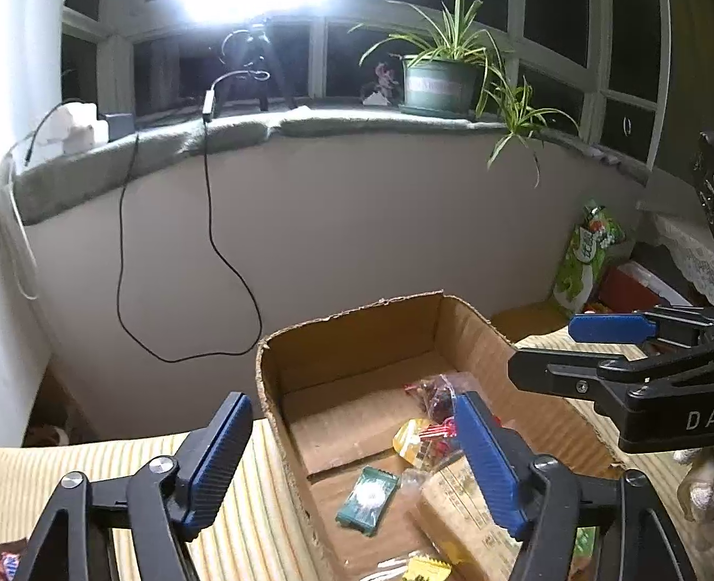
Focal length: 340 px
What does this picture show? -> A black gripper with blue pads is held over an open cardboard box of small wrapped packets on a striped cloth, with a wall, a window ledge and dark windows behind.
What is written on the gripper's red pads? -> The gripper's pads are blue, not red, and no writing can be seen on them.
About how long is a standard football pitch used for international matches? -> It is usually about 100 to 110 metres long.
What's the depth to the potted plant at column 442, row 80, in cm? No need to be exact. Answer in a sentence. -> The camera is 49 cm from the potted plant at column 442, row 80.
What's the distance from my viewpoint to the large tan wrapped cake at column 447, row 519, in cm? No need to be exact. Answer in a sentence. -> It's roughly 15 cm from the lens.
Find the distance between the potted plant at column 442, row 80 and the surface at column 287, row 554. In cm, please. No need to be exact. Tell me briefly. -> ~65 cm
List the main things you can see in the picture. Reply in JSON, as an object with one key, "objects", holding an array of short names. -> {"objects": ["cardboard box", "small wrapped packets", "gripper jaws with blue pads", "potted plant", "windows", "bright lamp", "black cable", "striped cloth", "green bag"]}
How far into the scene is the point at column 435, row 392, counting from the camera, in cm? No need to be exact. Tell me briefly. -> 23 cm from the camera.
